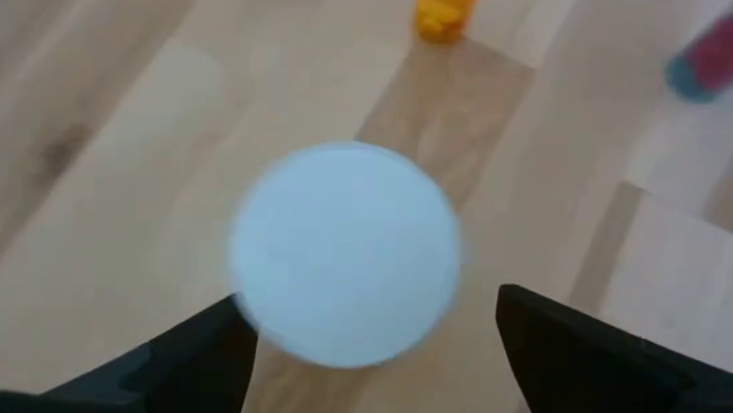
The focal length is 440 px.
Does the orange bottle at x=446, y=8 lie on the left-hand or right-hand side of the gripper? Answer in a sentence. To bring the tool in line with the orange bottle at x=446, y=8, nudge it right.
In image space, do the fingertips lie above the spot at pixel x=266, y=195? No.
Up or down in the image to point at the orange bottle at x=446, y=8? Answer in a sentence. In this camera frame, the fingers aim at the orange bottle at x=446, y=8 once they move up.
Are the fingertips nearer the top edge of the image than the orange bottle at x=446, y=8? No.
